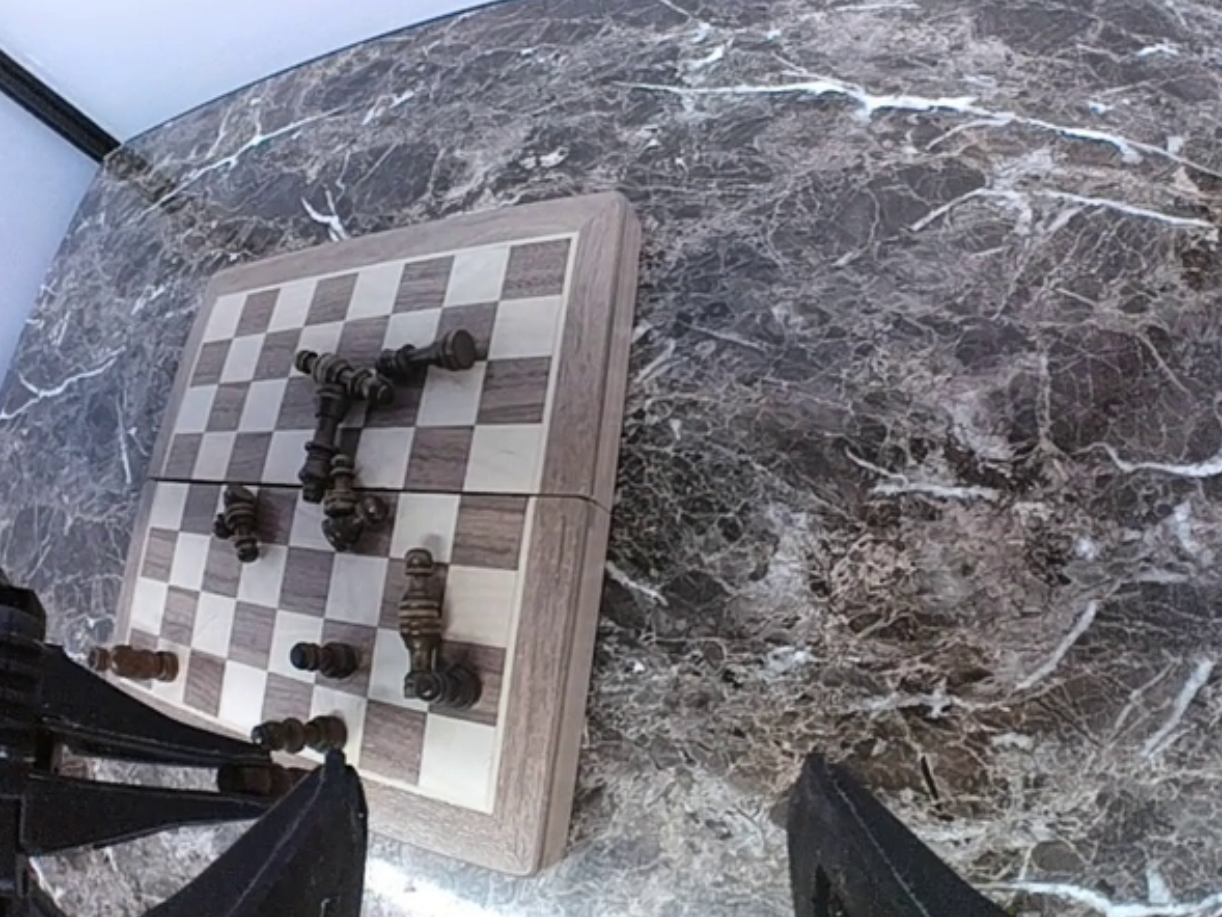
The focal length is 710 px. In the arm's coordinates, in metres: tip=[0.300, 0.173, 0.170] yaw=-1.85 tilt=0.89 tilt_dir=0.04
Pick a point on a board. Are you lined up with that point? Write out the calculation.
Board: at (490, 463)
Where the gripper would land, going straight down: (743, 750)
Error right in the picture: about -0.090 m
Error up in the picture: about 0.113 m
Picture right, in the arm's axes = (cos(yaw), sin(yaw)) = (cos(-1.85), sin(-1.85)) = (-0.276, -0.961)
Picture up, in the arm's axes = (-sin(yaw), cos(yaw)) = (0.961, -0.276)
Move = error right * picture right + error up * picture up = -0.090 * (-0.276, -0.961) + 0.113 * (0.961, -0.276) = (0.133, 0.055) m
Goal = tip + move = (0.300, 0.173) + (0.133, 0.055) = (0.433, 0.228) m
Length of the move = sqrt(0.133^2 + 0.055^2) = 0.144 m
Lined up (within 0.02 m)? 0.144 >= 0.02, so no
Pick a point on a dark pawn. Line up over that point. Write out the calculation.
Dark pawn: at (332, 660)
Where the gripper would land, going straight down: (743, 750)
Error right in the picture: about -0.156 m
Error up in the picture: about 0.033 m
Picture right, in the arm's axes = (cos(yaw), sin(yaw)) = (cos(-1.85), sin(-1.85)) = (-0.276, -0.961)
Picture up, in the arm's axes = (-sin(yaw), cos(yaw)) = (0.961, -0.276)
Move = error right * picture right + error up * picture up = -0.156 * (-0.276, -0.961) + 0.033 * (0.961, -0.276) = (0.075, 0.141) m
Goal = tip + move = (0.300, 0.173) + (0.075, 0.141) = (0.375, 0.314) m
Length of the move = sqrt(0.075^2 + 0.141^2) = 0.160 m
Lined up already (within 0.02 m)? 0.160 >= 0.02, so no
